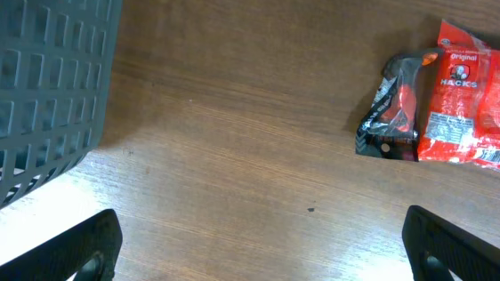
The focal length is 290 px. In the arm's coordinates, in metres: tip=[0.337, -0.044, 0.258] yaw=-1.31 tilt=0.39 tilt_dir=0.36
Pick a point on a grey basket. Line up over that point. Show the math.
Grey basket: pixel (51, 1)
Going straight down, the gripper lands at: (272, 135)
Error right in the picture ≈ -0.174 m
Error up in the picture ≈ 0.118 m
Picture right, in the arm's axes = (cos(yaw), sin(yaw)) = (cos(-1.31), sin(-1.31)) = (0.258, -0.966)
Picture up, in the arm's axes = (-sin(yaw), cos(yaw)) = (0.966, 0.258)
Move = error right × picture right + error up × picture up = -0.174 × (0.258, -0.966) + 0.118 × (0.966, 0.258) = (0.069, 0.199) m
Target = tip + move = (0.337, -0.044) + (0.069, 0.199) = (0.406, 0.155) m
Length of the move = √(0.069² + 0.199²) = 0.211 m
Lined up to begin with (within 0.02 m)? 0.211 ≥ 0.02, so no
